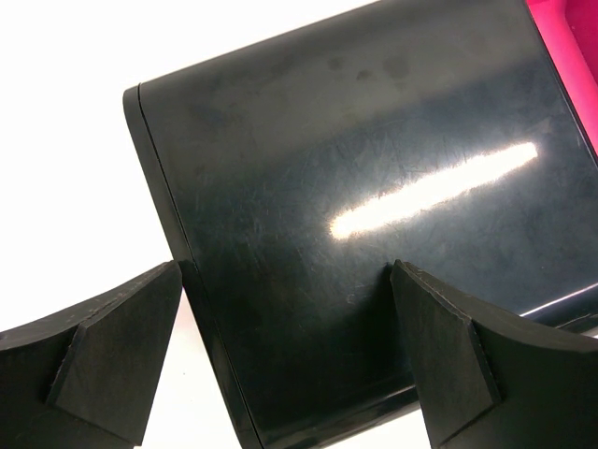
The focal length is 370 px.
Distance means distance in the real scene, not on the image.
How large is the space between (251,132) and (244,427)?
0.388 feet

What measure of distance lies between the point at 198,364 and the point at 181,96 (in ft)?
0.80

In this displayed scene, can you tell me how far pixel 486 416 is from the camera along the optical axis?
75mm

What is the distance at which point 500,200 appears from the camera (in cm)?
15.3

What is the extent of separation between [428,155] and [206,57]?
0.897 feet

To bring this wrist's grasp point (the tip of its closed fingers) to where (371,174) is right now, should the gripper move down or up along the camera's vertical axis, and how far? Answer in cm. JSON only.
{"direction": "up", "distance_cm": 4.0}

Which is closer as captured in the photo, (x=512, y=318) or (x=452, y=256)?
(x=512, y=318)

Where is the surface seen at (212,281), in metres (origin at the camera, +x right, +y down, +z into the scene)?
(-0.036, 0.022, 0.147)

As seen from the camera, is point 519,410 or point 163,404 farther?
point 163,404

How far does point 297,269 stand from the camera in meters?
0.15

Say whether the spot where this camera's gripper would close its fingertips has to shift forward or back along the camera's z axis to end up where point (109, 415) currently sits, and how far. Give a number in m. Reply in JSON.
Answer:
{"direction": "back", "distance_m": 0.054}

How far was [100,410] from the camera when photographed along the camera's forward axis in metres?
0.09

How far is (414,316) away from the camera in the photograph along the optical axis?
12.3cm

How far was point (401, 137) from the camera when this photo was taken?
15.5 centimetres

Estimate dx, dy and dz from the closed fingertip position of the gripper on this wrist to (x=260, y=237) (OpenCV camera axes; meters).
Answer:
(-0.011, -0.014, 0.000)

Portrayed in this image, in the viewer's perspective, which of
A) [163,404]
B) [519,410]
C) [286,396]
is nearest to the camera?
[519,410]

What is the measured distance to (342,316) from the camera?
14.7 centimetres

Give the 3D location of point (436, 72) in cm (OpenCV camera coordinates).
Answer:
(5.8, -6.6, 15.8)

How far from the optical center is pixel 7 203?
0.33 meters

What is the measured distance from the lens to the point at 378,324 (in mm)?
147

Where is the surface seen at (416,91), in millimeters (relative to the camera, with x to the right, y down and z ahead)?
(49, -57, 157)

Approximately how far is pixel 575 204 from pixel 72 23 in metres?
0.43

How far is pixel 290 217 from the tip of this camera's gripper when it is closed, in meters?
0.02

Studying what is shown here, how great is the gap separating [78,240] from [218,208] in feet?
0.80

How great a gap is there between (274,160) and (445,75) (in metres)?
0.08

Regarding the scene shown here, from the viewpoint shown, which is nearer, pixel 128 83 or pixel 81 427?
pixel 81 427

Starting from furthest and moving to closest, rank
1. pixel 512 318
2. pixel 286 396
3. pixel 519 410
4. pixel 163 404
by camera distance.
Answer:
pixel 163 404 → pixel 286 396 → pixel 512 318 → pixel 519 410
